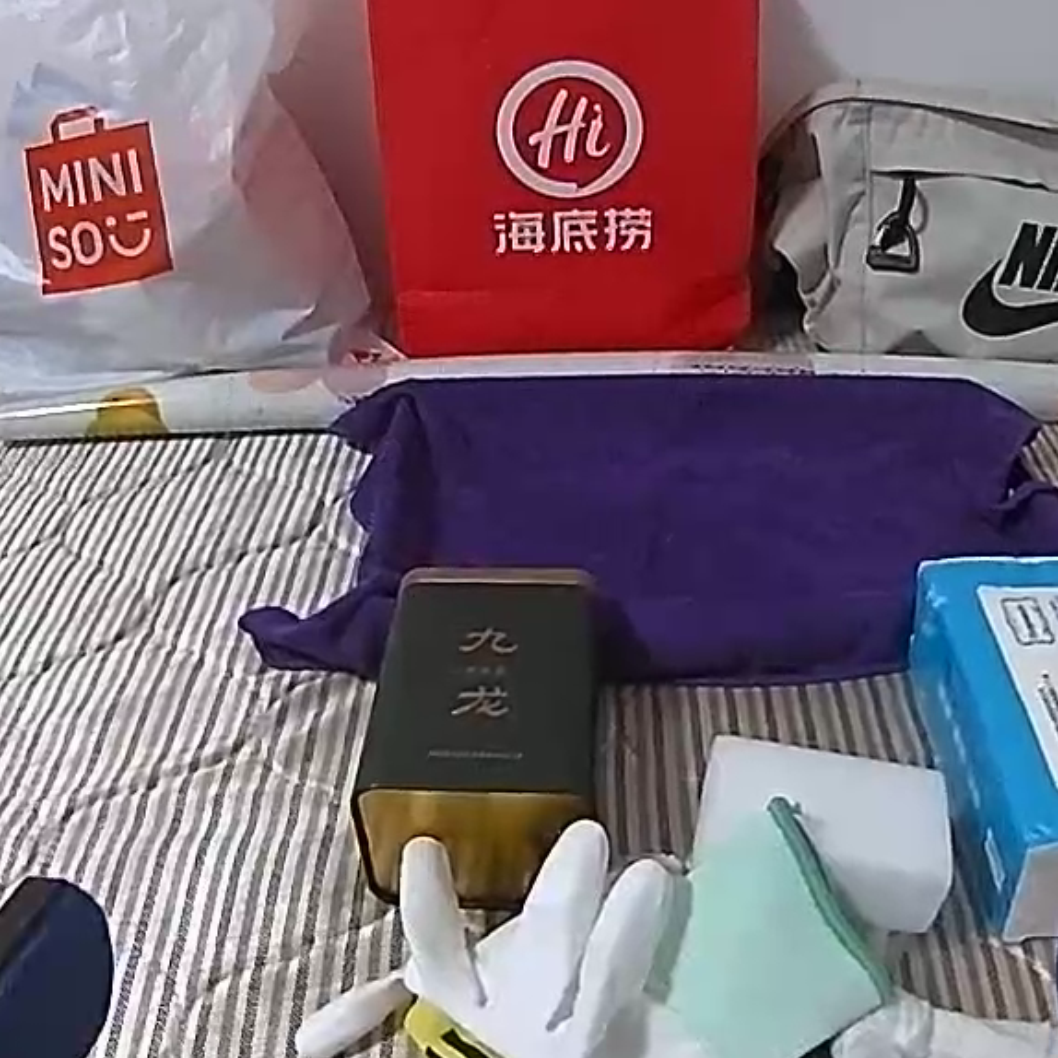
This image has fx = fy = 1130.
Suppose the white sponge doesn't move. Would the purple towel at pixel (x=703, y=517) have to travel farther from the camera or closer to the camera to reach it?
Closer

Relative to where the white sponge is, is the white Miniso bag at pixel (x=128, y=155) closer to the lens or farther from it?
Farther

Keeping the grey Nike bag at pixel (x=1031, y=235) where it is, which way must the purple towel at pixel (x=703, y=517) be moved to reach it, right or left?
Right

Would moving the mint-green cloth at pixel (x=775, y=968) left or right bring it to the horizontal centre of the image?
Left

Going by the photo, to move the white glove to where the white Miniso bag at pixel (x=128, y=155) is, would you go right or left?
Left

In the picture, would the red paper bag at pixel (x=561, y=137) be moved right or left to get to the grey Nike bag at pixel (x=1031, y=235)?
Right

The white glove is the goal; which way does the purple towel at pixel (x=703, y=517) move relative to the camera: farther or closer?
Closer

